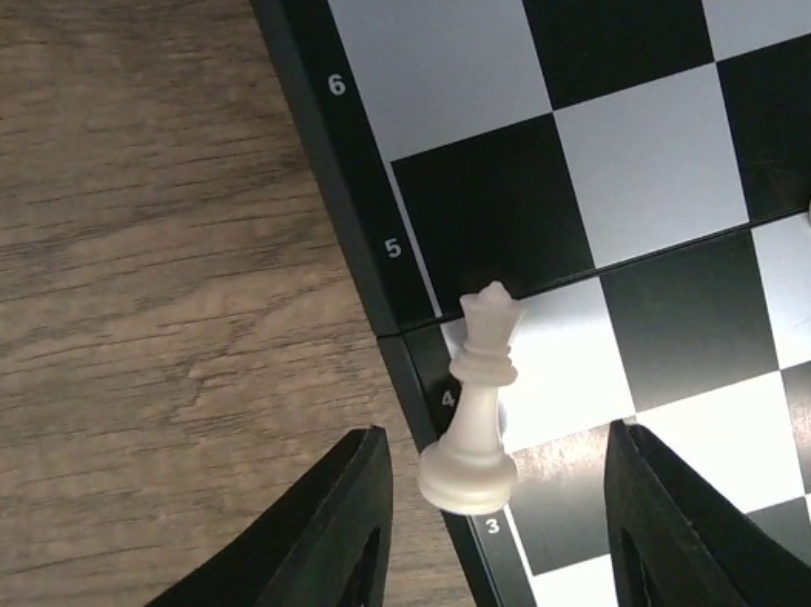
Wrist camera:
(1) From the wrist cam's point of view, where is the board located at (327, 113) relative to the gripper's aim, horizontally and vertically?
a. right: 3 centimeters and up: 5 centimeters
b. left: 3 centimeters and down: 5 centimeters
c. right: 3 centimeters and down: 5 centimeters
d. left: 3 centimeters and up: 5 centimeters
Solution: d. left: 3 centimeters and up: 5 centimeters
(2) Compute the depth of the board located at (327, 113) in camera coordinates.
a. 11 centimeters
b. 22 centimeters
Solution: a. 11 centimeters
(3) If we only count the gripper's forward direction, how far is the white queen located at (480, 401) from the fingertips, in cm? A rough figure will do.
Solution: 2 centimeters
